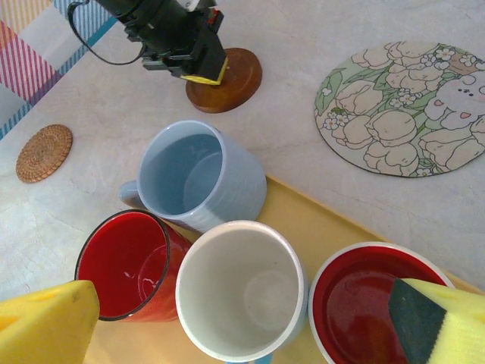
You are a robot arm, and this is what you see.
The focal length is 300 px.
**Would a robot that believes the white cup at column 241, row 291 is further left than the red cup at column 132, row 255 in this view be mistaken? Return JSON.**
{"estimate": "yes"}

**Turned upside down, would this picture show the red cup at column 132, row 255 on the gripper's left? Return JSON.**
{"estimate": "no"}

